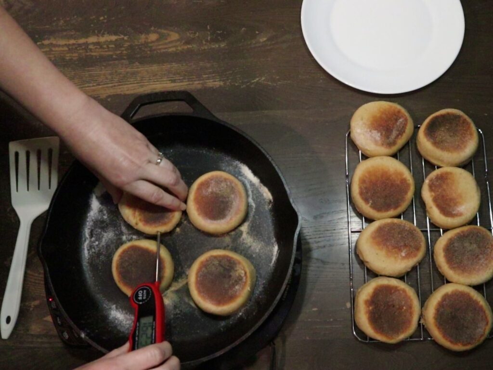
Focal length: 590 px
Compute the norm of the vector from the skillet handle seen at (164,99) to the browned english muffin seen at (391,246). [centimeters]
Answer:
33.2 centimeters
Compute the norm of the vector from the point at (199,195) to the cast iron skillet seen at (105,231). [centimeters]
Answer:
13.0 centimeters
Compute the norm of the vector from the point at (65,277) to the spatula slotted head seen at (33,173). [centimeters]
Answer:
15.1 centimeters
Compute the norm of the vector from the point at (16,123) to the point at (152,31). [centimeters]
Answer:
22.8 centimeters
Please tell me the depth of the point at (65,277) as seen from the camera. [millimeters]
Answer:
723 millimeters
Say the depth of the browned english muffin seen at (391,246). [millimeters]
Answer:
731 millimeters
